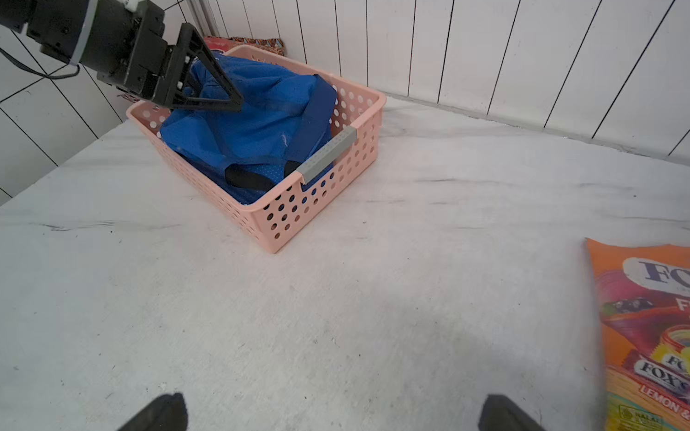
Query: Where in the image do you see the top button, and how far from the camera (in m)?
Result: not found
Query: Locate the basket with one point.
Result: <274, 223>
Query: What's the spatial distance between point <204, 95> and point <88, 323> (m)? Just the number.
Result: 0.258
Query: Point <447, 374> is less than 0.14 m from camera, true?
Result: no
